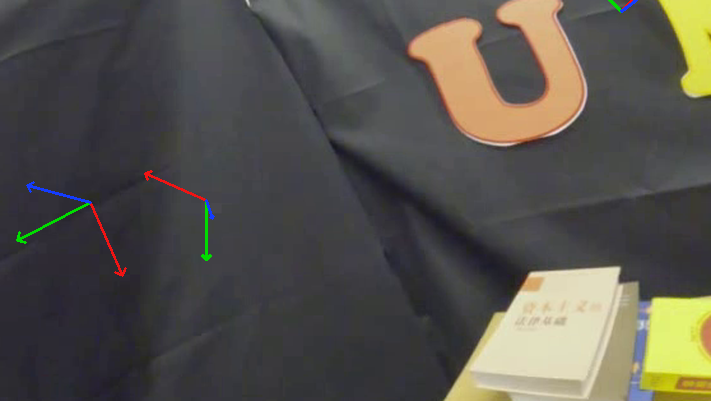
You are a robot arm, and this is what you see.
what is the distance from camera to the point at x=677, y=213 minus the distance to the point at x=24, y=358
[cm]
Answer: The depth of the point at x=677, y=213 exceeds that of the point at x=24, y=358 by 11.0 cm.
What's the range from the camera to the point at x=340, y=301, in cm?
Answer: In this image, the depth of the point at x=340, y=301 is roughly 89.7 cm.
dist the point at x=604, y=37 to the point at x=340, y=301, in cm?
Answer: Going straight from the point at x=604, y=37 to the point at x=340, y=301 covers 84.4 cm.
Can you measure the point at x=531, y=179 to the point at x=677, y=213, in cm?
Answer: The 3D distance between the point at x=531, y=179 and the point at x=677, y=213 comes to 31.8 cm.
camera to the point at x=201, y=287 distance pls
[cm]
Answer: The depth of the point at x=201, y=287 is 74.4 cm.
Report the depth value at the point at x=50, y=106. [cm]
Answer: The depth of the point at x=50, y=106 is 61.6 cm.
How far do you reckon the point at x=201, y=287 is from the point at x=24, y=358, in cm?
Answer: A string stretched from the point at x=201, y=287 to the point at x=24, y=358 would measure 40.3 cm.
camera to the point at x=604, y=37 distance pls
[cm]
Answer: The z-distance from the camera to the point at x=604, y=37 is 59.9 cm.
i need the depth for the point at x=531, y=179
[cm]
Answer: The point at x=531, y=179 lies at roughly 78.0 cm from the camera.
